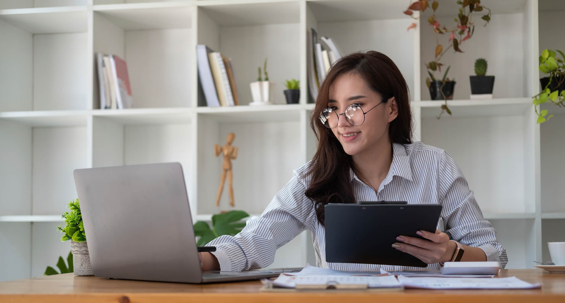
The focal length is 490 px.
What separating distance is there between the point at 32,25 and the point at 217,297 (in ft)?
7.96

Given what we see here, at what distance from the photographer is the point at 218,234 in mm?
2254

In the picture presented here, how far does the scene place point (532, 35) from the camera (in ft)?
7.10

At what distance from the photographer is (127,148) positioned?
2.74 metres

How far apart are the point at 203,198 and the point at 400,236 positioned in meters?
1.49

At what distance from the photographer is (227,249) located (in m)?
1.21

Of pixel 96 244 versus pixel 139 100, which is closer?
pixel 96 244

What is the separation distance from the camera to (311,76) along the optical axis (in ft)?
7.52

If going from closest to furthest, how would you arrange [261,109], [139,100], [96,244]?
[96,244] < [261,109] < [139,100]

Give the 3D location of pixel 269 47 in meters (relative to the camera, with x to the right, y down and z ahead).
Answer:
(-0.07, -0.57, 2.67)

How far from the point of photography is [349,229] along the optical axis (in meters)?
1.02

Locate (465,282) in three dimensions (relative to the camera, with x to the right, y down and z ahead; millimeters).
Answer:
(306, 219, 818)

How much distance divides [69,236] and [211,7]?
60.5 inches

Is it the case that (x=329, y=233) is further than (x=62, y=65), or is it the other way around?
(x=62, y=65)

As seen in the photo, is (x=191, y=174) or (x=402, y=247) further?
(x=191, y=174)

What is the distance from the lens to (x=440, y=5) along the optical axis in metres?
2.36

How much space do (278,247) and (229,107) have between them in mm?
1012

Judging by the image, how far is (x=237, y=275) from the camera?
986mm

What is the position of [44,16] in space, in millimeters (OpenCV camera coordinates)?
(-1210, -688, 2494)

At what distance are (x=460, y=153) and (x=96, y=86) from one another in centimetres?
186

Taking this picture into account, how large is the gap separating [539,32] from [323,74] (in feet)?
3.78

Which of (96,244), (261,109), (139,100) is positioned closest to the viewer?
(96,244)

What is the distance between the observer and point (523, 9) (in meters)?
2.42
